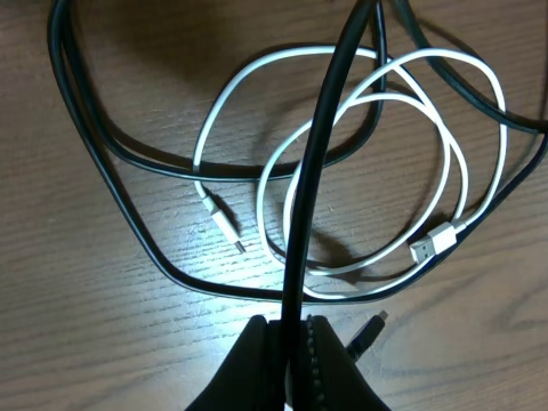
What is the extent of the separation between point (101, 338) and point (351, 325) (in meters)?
0.137

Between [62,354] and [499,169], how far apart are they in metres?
0.251

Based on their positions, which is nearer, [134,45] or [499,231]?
[134,45]

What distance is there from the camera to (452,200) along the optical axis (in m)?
0.201

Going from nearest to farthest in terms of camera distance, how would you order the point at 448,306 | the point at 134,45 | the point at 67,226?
1. the point at 134,45
2. the point at 67,226
3. the point at 448,306

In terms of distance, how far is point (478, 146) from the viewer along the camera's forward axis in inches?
7.56

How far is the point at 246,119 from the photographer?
167 millimetres

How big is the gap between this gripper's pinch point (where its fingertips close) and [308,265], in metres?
0.105

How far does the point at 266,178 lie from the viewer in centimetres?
17.3

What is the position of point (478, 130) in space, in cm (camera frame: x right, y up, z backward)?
(10.7, 3.9, -18.9)

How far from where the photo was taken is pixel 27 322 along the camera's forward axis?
182 mm

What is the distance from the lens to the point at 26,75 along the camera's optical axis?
147mm

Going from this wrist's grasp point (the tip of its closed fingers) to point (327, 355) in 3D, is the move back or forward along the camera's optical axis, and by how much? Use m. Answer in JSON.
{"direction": "back", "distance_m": 0.024}

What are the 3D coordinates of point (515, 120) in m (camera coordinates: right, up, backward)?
(0.127, 0.045, -0.188)

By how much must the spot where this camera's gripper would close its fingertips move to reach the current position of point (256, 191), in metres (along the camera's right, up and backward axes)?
(-0.011, 0.041, -0.084)

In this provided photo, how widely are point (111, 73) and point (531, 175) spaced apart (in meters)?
0.222

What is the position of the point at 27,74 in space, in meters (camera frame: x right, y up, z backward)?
(-0.095, 0.051, -0.147)

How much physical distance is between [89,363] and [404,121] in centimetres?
20.4

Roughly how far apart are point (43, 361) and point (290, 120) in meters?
0.173

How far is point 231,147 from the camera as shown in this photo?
0.170 meters

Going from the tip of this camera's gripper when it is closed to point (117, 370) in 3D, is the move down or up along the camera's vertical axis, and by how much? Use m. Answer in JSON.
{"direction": "down", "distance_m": 0.054}

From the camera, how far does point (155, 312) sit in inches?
7.59

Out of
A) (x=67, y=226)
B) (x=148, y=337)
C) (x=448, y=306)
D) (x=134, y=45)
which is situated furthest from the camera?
(x=448, y=306)

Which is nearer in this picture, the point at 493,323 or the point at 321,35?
the point at 321,35

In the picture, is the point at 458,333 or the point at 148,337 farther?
the point at 458,333

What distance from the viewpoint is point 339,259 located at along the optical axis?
201 millimetres

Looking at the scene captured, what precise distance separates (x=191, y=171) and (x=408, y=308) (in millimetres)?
152
